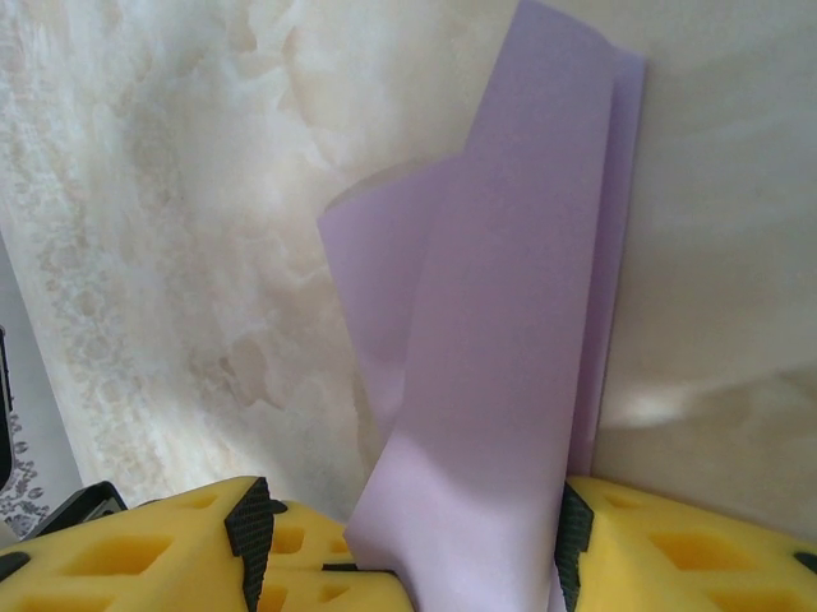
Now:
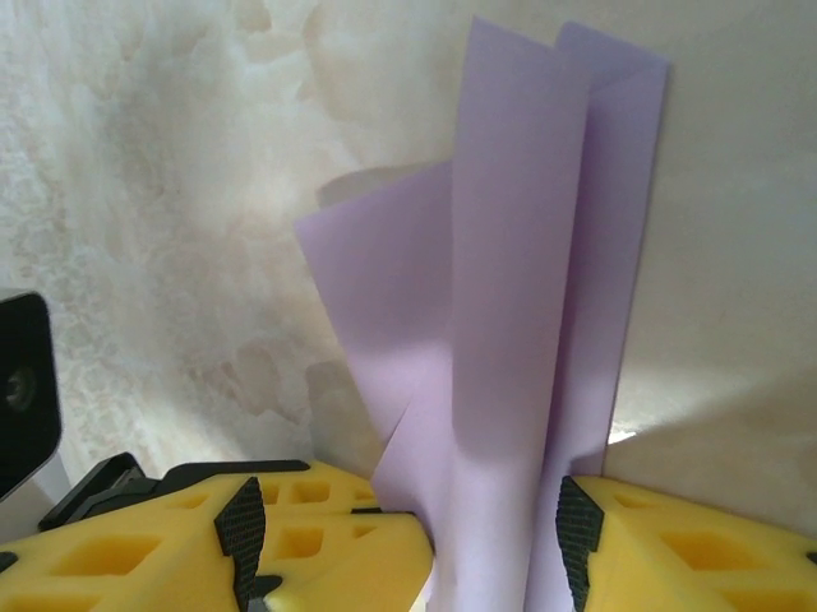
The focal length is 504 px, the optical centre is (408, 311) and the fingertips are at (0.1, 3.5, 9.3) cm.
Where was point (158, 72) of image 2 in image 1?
[166, 90]
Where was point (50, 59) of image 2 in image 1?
[76, 83]
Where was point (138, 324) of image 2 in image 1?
[147, 326]
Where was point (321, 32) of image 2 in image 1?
[296, 50]
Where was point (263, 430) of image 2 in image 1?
[255, 420]
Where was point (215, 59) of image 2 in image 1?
[212, 77]
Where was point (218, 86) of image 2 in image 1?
[215, 100]
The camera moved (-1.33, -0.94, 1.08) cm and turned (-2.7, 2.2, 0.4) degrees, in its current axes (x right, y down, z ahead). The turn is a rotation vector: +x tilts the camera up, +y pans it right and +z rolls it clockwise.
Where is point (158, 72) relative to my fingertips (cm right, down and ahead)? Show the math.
In image 1: (166, 90)
Lens distortion: small
Without the rotation = (166, 90) rotated by (2.7, -2.2, -0.4) degrees = (134, 58)
Parallax in x = 134 - 158 = -24 px
Pixels from centre = 134 - 408 = -274 px
Depth = (focal length · move right - pixels from centre · move ahead) / parallax = (504 · (-1.33) - (-274) · 1.08) / (-24) = (-670.32 - (-295.92)) / (-24) = -374.4 / (-24) = 15.6 cm
Right of the camera = (x - centre x) · depth / focal length = (158 - 408) · 15.6 / 504 = -7.7 cm
Down from the camera = (y - centre y) · depth / focal length = (72 - 311) · 15.6 / 504 = -7.4 cm
From the fingertips = (right, down, depth) - fingertips = (-7.7, -7.4, 15.6) - (0.1, 3.5, 9.3) = (-7.8, -10.9, 6.3) cm
Between the fingers? no
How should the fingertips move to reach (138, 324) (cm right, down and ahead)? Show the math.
In image 1: (147, 326)
Lens distortion: small
Without the rotation = (147, 326) rotated by (2.7, -2.2, -0.4) degrees = (122, 304)
Parallax in y = 304 - 324 = -20 px
Pixels from centre = 304 - 311 = -7 px
Depth = (focal length · move down - pixels from centre · move ahead) / parallax = (504 · (-0.94) - (-7) · 1.08) / (-20) = (-473.76 - (-7.56)) / (-20) = -466.2 / (-20) = 23.3 cm
Right of the camera = (x - centre x) · depth / focal length = (138 - 408) · 23.3 / 504 = -12.5 cm
Down from the camera = (y - centre y) · depth / focal length = (324 - 311) · 23.3 / 504 = 0.6 cm
From the fingertips = (right, down, depth) - fingertips = (-12.5, 0.6, 23.3) - (0.1, 3.5, 9.3) = (-12.6, -2.9, 14.0) cm
Between the fingers? no
